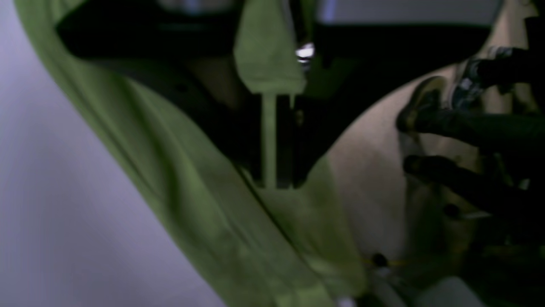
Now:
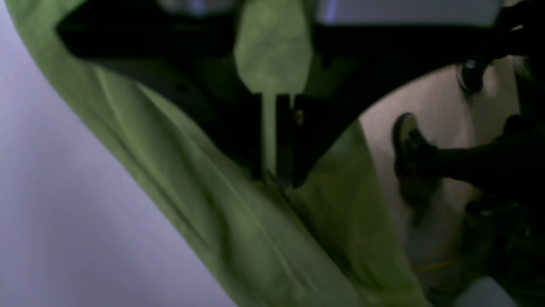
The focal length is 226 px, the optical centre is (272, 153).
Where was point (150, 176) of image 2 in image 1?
[102, 121]
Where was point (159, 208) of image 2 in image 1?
[110, 153]
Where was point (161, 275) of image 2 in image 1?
[110, 215]
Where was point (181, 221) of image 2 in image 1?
[129, 168]
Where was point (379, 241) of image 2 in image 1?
[323, 213]
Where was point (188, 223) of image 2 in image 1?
[136, 171]
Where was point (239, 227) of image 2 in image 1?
[188, 182]
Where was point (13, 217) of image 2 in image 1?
out of view
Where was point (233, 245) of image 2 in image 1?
[180, 197]
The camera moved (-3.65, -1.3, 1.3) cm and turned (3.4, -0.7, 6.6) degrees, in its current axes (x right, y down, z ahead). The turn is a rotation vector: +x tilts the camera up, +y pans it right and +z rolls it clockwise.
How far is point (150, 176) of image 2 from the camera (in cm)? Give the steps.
Match in image 1: (102, 121)
Lens distortion: small
With the camera's turn undone = (102, 121) rotated by (-3.4, 0.7, -6.6) degrees = (105, 154)
Disparity in x = 105 − 150 = -45 px
Pixels from centre = 105 − 272 = -167 px
Depth = (focal length × move right − pixels from centre × move ahead) ÷ disparity = (226 × (-3.65) − (-167) × 1.3) ÷ (-45) = (-824.9 − (-217.1)) ÷ (-45) = -607.8 ÷ (-45) = 13.5 cm
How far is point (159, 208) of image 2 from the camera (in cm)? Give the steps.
Match in image 1: (110, 153)
Lens distortion: small
With the camera's turn undone = (110, 153) rotated by (-3.4, 0.7, -6.6) degrees = (115, 185)
Disparity in x = 115 − 159 = -44 px
Pixels from centre = 115 − 272 = -157 px
Depth = (focal length × move right − pixels from centre × move ahead) ÷ disparity = (226 × (-3.65) − (-157) × 1.3) ÷ (-44) = (-824.9 − (-204.1)) ÷ (-44) = -620.8 ÷ (-44) = 14.1 cm
